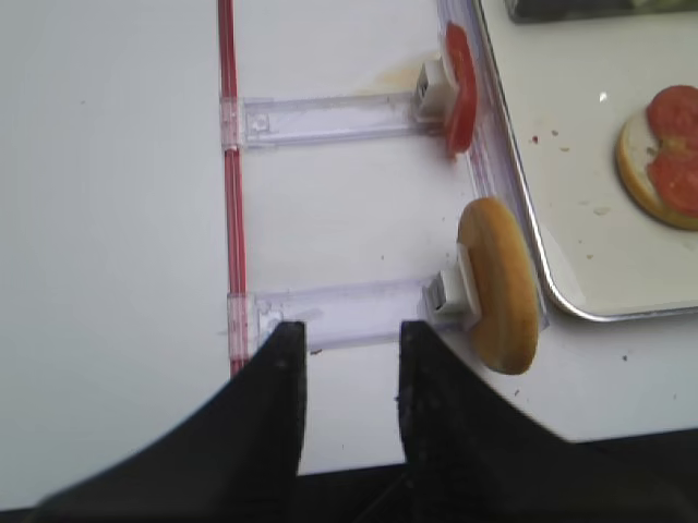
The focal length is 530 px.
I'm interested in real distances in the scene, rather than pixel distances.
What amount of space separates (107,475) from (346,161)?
12.28 inches

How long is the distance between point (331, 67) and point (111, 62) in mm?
156

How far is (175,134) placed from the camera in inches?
14.36

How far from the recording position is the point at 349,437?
0.300 metres

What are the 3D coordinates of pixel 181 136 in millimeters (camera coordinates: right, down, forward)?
(-115, -68, 365)

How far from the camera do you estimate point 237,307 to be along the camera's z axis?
0.323 m

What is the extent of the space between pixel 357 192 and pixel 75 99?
205 millimetres

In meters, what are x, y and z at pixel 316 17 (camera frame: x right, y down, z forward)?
(-0.025, -0.165, 0.405)

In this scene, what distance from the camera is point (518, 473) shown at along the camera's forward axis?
61mm

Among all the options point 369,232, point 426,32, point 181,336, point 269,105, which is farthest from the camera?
point 426,32

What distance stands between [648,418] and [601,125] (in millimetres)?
196

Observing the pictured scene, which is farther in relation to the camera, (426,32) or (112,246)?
(426,32)

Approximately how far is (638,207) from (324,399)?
24.0 cm

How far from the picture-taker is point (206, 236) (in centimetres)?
33.9

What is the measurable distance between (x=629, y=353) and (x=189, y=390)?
10.28 inches

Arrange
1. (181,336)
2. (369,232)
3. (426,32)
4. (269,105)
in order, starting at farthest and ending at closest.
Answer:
(426,32), (269,105), (369,232), (181,336)

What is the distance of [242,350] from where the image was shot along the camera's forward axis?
31.4 centimetres

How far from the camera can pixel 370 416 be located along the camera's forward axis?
304mm

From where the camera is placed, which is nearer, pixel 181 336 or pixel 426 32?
pixel 181 336

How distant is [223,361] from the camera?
12.28 inches

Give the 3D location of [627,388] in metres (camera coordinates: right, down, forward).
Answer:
(0.163, 0.089, 0.317)

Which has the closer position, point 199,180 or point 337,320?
point 337,320

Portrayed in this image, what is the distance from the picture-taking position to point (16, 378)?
30.4 centimetres
